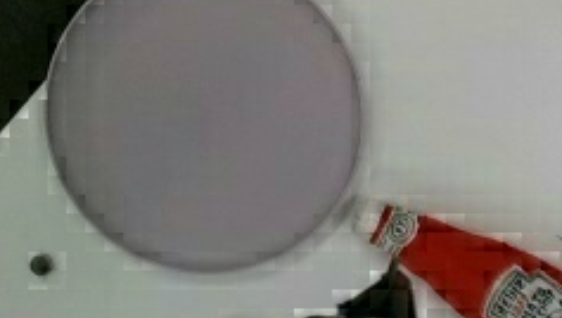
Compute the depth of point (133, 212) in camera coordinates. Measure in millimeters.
565 mm.
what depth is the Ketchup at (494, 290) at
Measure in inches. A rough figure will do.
21 in.
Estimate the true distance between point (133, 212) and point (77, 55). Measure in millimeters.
122 mm.
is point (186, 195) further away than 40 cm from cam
Yes.
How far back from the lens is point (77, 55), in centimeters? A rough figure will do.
56 cm.
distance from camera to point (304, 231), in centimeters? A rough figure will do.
56 cm.
